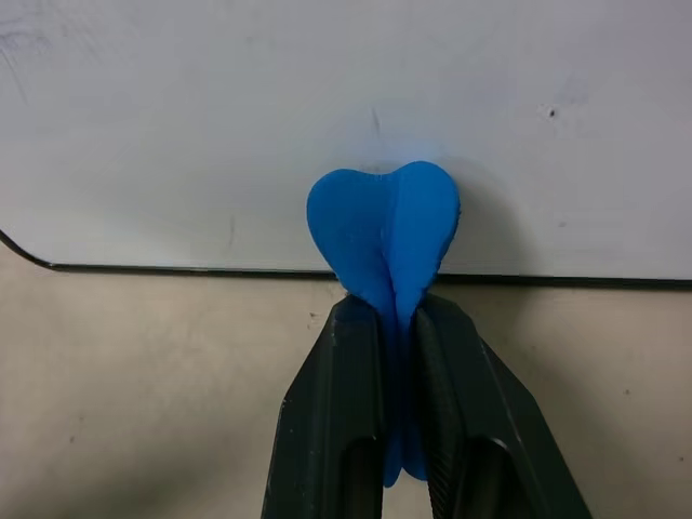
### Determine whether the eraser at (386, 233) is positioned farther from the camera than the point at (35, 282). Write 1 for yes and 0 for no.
0

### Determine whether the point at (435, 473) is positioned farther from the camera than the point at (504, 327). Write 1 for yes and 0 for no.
0

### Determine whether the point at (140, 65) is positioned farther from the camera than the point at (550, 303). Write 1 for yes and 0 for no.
0

